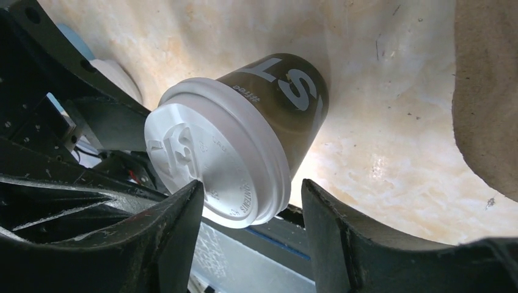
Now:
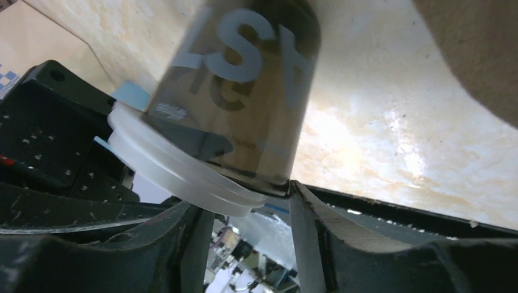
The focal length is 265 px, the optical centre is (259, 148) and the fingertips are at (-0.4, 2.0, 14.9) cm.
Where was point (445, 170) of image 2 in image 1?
[367, 193]
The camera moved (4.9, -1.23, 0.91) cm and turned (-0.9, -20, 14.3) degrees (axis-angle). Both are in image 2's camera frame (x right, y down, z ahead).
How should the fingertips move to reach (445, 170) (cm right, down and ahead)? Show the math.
Match in image 1: (367, 193)
Lens distortion: small
Without the rotation = (367, 193) rotated by (0.9, 20, -14.3) degrees = (508, 151)
Disparity in x = 508 - 445 = 63 px
Pixels from centre = 508 - 259 = 249 px
Depth = (focal length * move right - pixels from centre * move ahead) / disparity = (265 * 4.9 - 249 * 0.91) / 63 = (1298.5 - 226.59) / 63 = 1071.91 / 63 = 17.0 cm
Right of the camera ≈ 12.1 cm
Down from the camera ≈ 1.4 cm
From the fingertips = (right, down, depth) - fingertips = (12.1, 1.4, 17.0) - (-0.4, 2.0, 14.9) = (12.5, -0.6, 2.1) cm
Between the fingers? no
